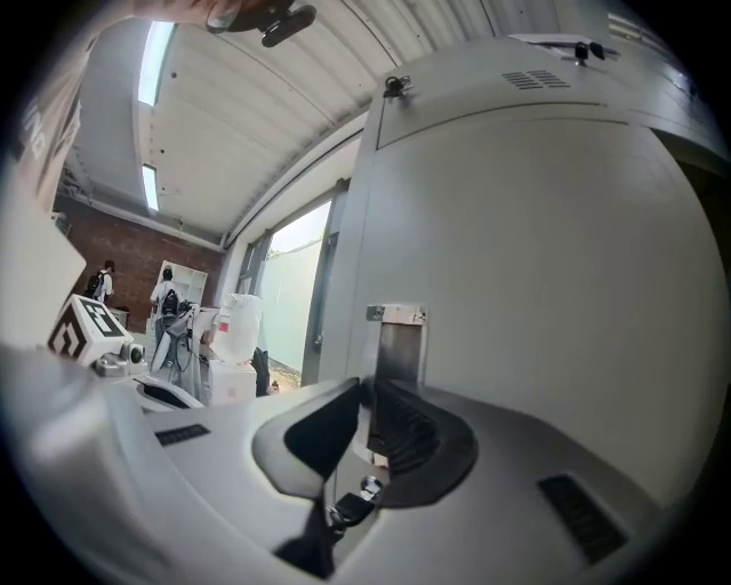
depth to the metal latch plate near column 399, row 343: 10.7 centimetres
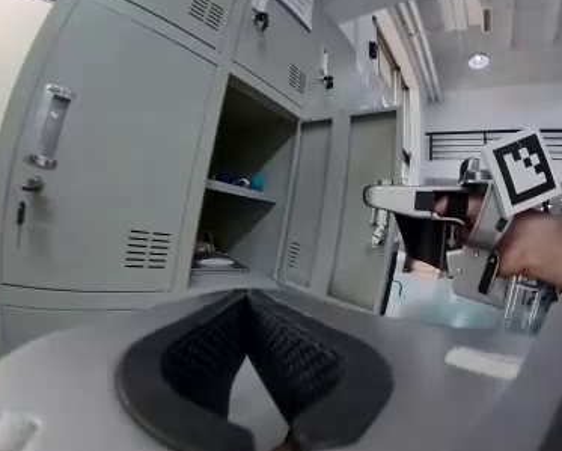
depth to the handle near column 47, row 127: 17.8 centimetres
